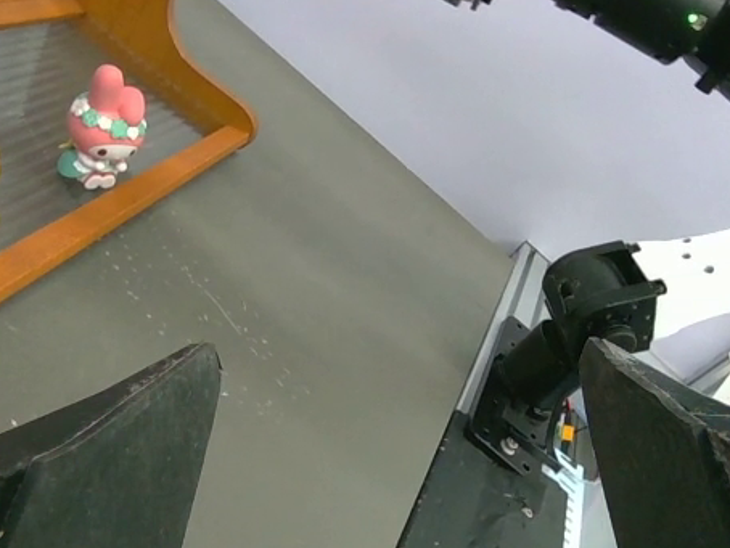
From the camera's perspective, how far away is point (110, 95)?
14.05 inches

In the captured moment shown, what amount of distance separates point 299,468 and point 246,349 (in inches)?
3.33

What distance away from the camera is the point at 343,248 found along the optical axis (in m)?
0.555

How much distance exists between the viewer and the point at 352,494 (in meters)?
0.375

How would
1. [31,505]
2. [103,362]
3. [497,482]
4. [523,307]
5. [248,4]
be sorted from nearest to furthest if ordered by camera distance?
[31,505] → [103,362] → [497,482] → [523,307] → [248,4]

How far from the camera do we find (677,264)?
0.459 meters

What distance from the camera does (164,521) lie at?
11.8 centimetres

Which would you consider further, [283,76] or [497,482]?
[283,76]

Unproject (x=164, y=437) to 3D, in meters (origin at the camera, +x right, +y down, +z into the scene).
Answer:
(-0.037, 0.030, 0.118)

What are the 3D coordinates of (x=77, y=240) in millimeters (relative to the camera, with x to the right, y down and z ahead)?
(-157, -19, 351)

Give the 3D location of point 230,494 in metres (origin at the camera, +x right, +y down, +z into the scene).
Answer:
(-0.069, 0.114, 0.327)

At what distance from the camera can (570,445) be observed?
0.550 m

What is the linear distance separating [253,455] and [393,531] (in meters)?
0.097

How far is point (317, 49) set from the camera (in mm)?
805

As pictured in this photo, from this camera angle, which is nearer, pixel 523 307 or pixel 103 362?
pixel 103 362

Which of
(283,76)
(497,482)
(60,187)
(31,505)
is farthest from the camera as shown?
(283,76)

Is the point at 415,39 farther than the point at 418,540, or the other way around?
the point at 415,39

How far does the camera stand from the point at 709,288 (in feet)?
1.480

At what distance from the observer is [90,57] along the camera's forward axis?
0.517 metres

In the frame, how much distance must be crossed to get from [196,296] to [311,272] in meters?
0.113

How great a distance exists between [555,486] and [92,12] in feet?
1.781

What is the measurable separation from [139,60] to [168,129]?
0.076 metres

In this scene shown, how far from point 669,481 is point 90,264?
352 mm
